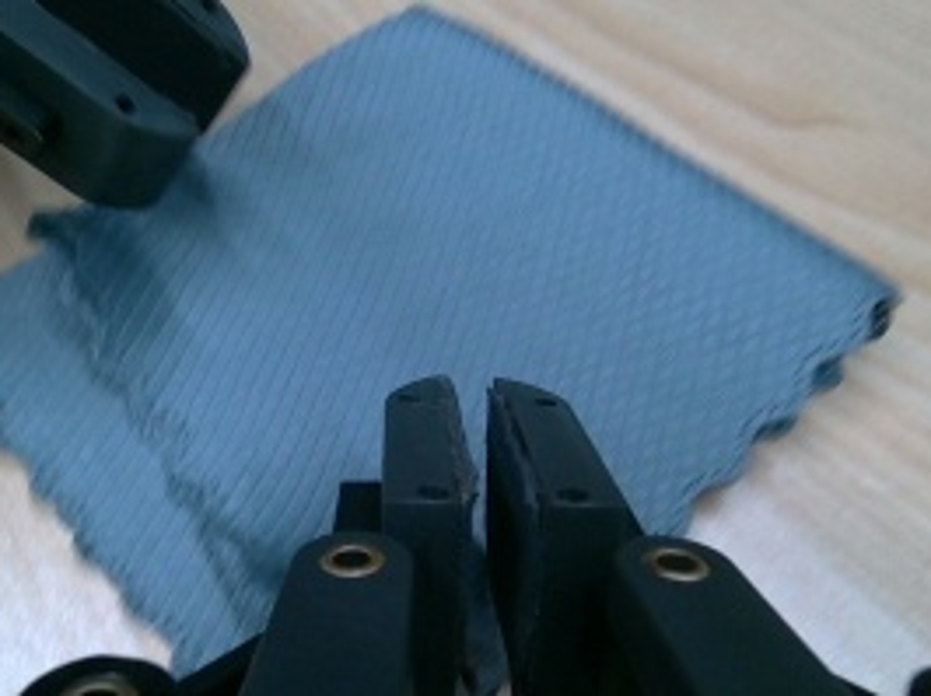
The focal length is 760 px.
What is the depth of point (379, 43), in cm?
17.7
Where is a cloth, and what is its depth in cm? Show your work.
Pixel: (428, 222)
Endpoints: (76, 537), (704, 176)
Size in the image = √((704 - 76)² + (537 - 176)²) = 724 px
Real size ≈ 13.7 cm
Depth = focal length · real size / size in the image = 760 · 13.7 / 724 = 14.4 cm
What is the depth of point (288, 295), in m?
0.147
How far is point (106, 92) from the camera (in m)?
0.116
